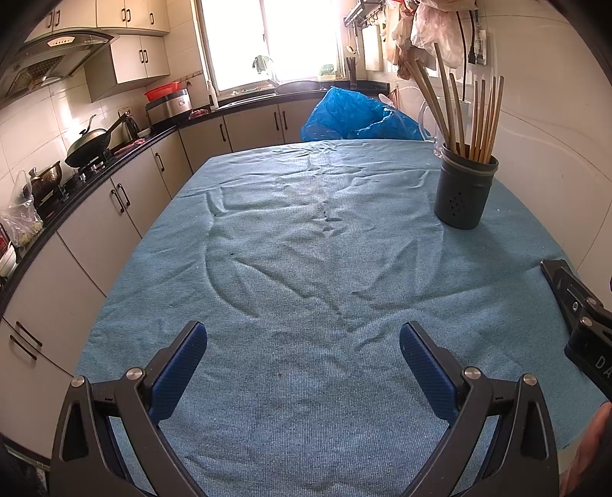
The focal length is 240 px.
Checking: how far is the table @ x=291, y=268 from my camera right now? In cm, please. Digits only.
25.2
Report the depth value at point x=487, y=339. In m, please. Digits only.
0.155
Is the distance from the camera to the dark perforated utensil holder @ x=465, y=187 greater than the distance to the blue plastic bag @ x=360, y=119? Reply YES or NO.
NO.
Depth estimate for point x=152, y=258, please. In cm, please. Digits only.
29.1
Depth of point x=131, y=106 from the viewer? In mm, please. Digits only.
1244
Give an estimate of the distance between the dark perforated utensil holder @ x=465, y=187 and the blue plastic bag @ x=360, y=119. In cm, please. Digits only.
68.0
